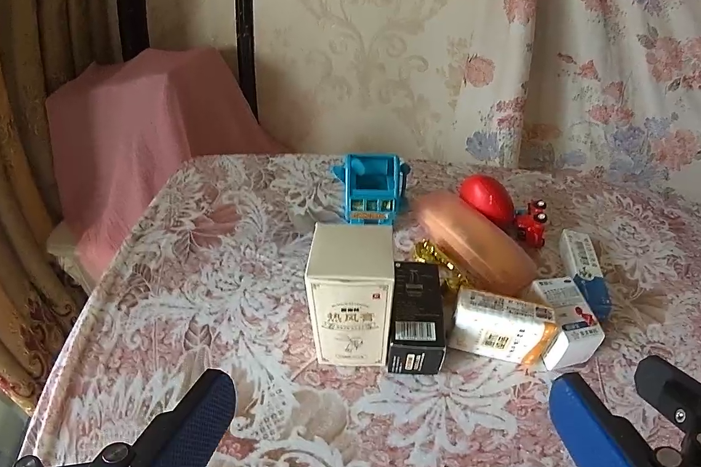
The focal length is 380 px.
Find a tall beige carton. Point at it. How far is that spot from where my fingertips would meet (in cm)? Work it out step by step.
Where the fingertips would meet: at (389, 364), depth ≈ 13.1 cm
Tall beige carton: at (351, 259), depth ≈ 22.2 cm
Forward = object depth - fingertip depth = 22.2 - 13.1 = 9.1 cm
Right of the fingertips ≈ -2.3 cm
Down from the fingertips ≈ -3.8 cm
Distance = √(forward² + right² + down²) = √(9.1² + (-2.3)² + (-3.8)²) = 10.1 cm
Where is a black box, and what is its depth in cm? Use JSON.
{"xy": [415, 351], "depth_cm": 25.4}
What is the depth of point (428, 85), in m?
0.734
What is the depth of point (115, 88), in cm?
48.0
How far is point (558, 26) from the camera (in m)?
0.540
